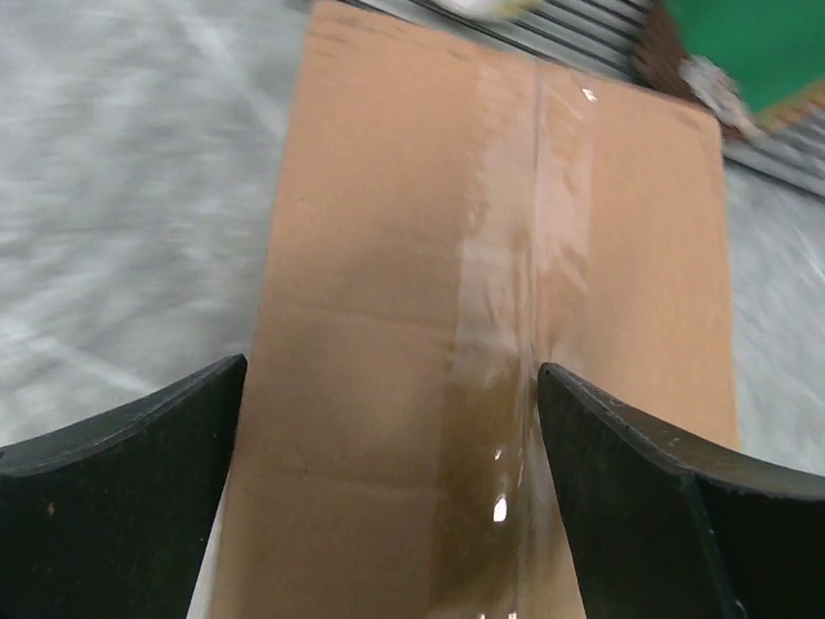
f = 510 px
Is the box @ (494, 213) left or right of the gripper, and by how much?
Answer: 0.032 meters to the right, roughly.
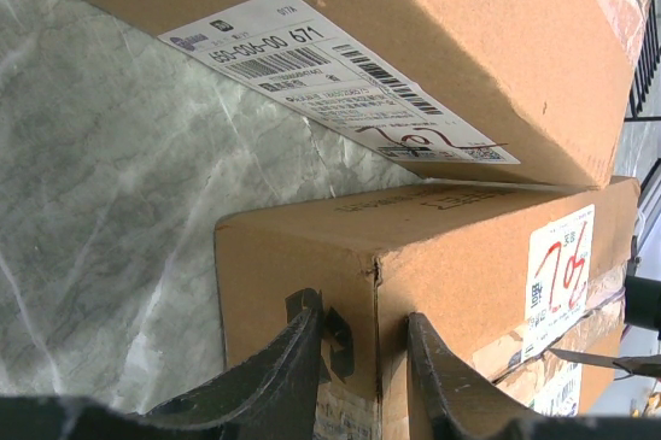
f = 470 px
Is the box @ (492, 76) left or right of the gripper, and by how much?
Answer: 0.037 meters to the right, roughly.
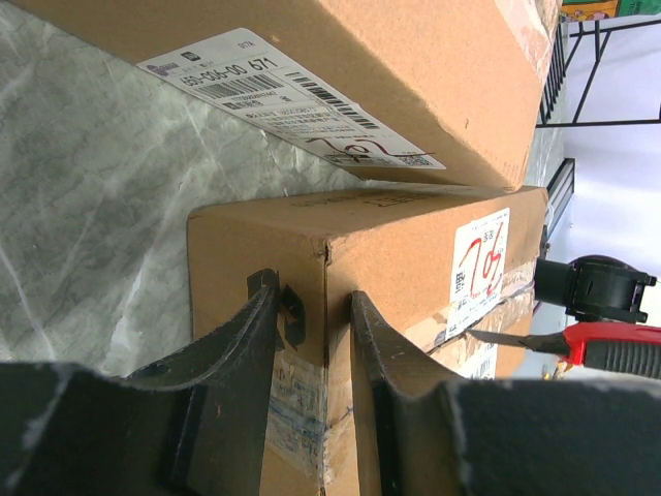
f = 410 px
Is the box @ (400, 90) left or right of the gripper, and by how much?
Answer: 0.028 meters to the right, roughly.
